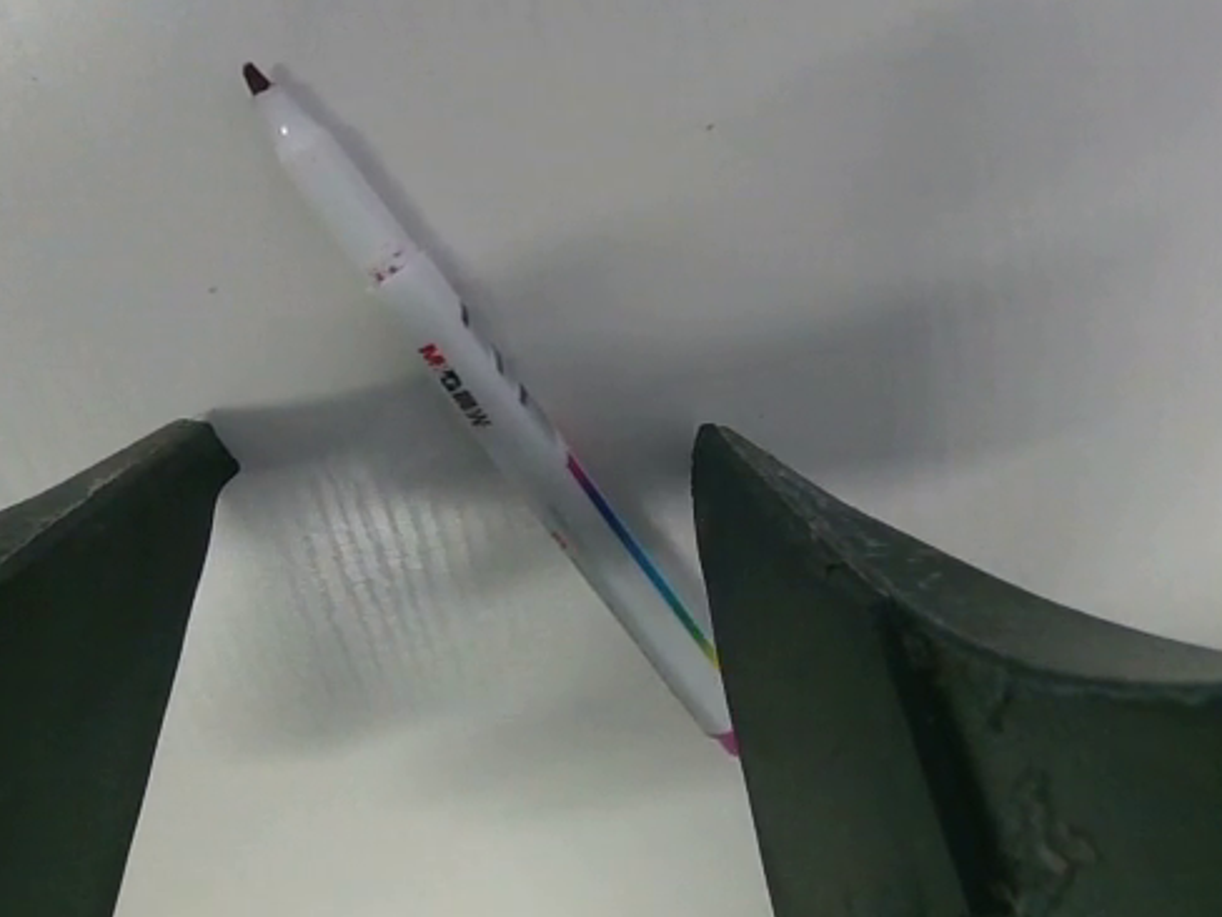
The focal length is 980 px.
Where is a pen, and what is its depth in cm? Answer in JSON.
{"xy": [497, 407], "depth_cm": 14.6}
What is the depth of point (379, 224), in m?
0.14
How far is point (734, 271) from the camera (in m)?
0.14
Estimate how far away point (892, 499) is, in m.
0.15
